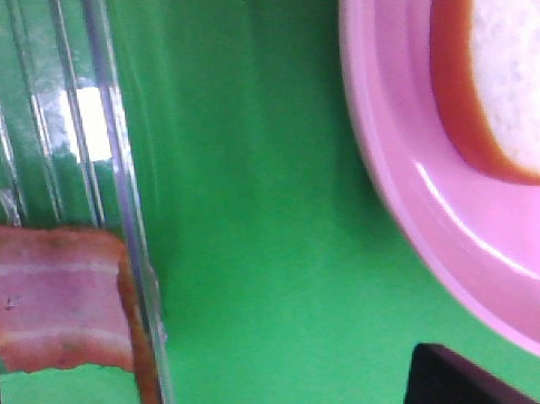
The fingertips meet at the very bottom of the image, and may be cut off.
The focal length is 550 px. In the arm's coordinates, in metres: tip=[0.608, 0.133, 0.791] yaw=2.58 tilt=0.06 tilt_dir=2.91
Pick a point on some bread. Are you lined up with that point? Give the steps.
Bread: pixel (494, 49)
Going straight down, the gripper lands at: (188, 277)
Gap right in the image ~ 0.074 m
Gap up in the image ~ 0.070 m
Image right, in the arm's axes = (cos(yaw), sin(yaw)) = (cos(2.58), sin(2.58)) = (-0.846, 0.533)
Image up, in the arm's axes = (-sin(yaw), cos(yaw)) = (-0.533, -0.846)
Move = gap right * image right + gap up * image up = 0.074 * (-0.846, 0.533) + 0.070 * (-0.533, -0.846) = (-0.100, -0.020) m
New position = tip + move = (0.608, 0.133) + (-0.100, -0.020) = (0.508, 0.113) m
Distance to move = sqrt((-0.100)**2 + (-0.020)**2) = 0.102 m
Lined up (within 0.02 m)? 0.102 >= 0.02, so no
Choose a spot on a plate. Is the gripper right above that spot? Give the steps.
Plate: pixel (484, 233)
Going straight down, the gripper lands at: (188, 277)
Gap right in the image ~ 0.088 m
Gap up in the image ~ 0.018 m
Image right, in the arm's axes = (cos(yaw), sin(yaw)) = (cos(2.58), sin(2.58)) = (-0.846, 0.533)
Image up, in the arm's axes = (-sin(yaw), cos(yaw)) = (-0.533, -0.846)
Move = gap right * image right + gap up * image up = 0.088 * (-0.846, 0.533) + 0.018 * (-0.533, -0.846) = (-0.084, 0.032) m
New position = tip + move = (0.608, 0.133) + (-0.084, 0.032) = (0.524, 0.165) m
Distance to move = sqrt((-0.084)**2 + 0.032**2) = 0.090 m
Lined up (within 0.02 m)? 0.090 >= 0.02, so no
